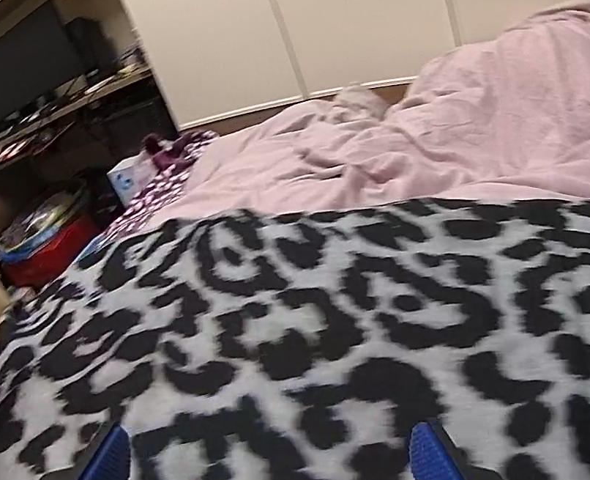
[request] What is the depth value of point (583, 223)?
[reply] 8.9 inches
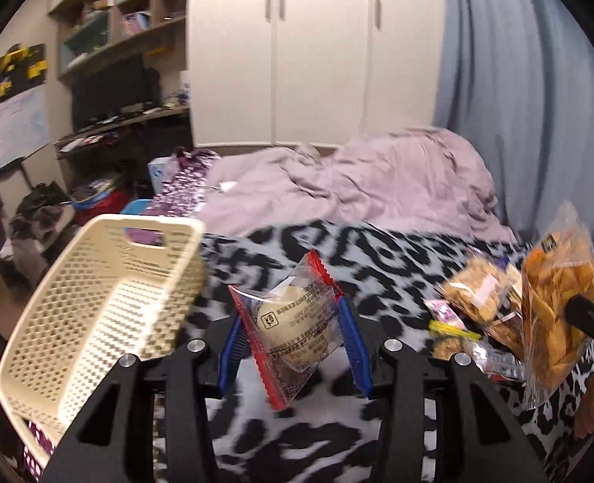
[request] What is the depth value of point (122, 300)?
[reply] 10.6 inches
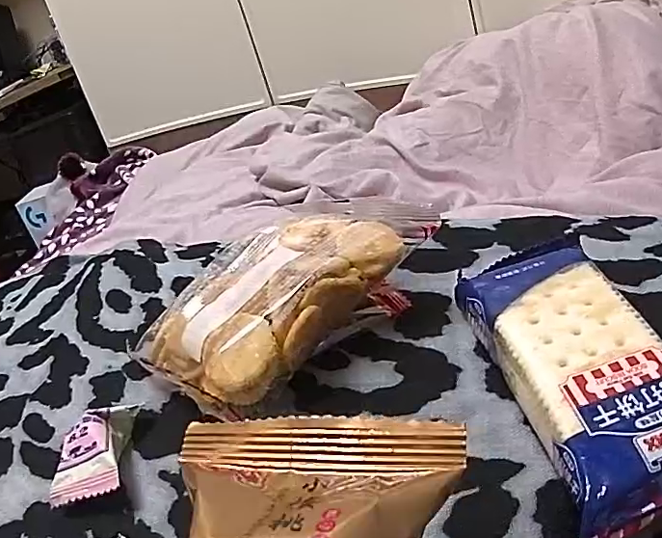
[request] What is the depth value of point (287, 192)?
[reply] 27.9 inches
